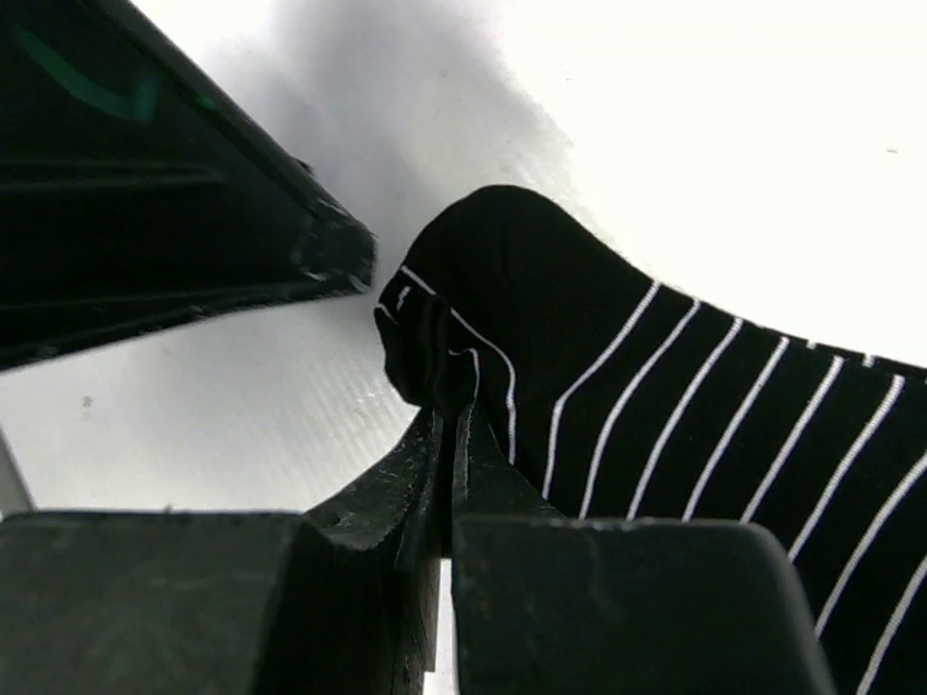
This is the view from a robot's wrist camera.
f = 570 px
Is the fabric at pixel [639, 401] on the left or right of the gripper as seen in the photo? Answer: right
